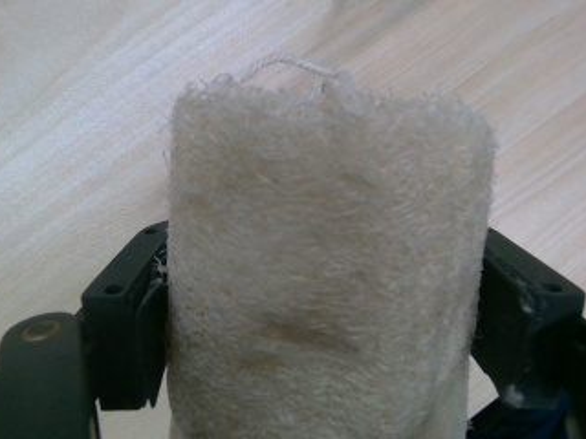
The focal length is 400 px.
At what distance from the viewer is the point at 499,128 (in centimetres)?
18.3

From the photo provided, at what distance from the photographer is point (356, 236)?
63 mm

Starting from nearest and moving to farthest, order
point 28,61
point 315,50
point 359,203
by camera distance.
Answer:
1. point 359,203
2. point 28,61
3. point 315,50

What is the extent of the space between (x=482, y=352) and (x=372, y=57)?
0.123 m

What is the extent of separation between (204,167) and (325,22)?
0.117 meters

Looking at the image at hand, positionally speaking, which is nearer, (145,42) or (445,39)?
(145,42)

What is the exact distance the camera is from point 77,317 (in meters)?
0.067

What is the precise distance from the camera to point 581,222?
204 millimetres

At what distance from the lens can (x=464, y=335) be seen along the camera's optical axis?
0.252 feet

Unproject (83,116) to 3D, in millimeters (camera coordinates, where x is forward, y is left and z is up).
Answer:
(138, 75, 37)

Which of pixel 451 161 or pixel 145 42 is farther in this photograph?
pixel 145 42

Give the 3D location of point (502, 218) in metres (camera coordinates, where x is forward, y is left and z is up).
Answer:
(0.192, -0.099, 0.000)

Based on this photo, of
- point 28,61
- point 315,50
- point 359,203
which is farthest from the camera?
point 315,50

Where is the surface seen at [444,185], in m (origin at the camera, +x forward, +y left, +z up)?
(0.064, -0.024, 0.005)

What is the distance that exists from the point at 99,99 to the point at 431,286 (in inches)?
5.08

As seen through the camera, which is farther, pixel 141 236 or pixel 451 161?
pixel 141 236

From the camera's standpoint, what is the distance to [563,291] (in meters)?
0.069

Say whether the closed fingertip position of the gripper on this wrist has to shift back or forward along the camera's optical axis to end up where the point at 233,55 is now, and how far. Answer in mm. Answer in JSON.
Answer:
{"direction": "forward", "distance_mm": 35}

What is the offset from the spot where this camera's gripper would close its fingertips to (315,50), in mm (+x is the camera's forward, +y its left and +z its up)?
(43, -5, 74)

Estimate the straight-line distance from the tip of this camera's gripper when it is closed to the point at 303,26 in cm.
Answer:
9.1

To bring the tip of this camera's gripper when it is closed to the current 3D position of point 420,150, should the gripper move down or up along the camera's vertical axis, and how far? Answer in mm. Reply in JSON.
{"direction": "up", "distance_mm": 18}

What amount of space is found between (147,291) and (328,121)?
4.5 centimetres

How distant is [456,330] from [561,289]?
1.9 centimetres

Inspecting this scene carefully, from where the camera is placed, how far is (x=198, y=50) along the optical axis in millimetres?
145

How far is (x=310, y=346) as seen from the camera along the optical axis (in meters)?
0.067

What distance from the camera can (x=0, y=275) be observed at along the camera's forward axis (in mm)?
140
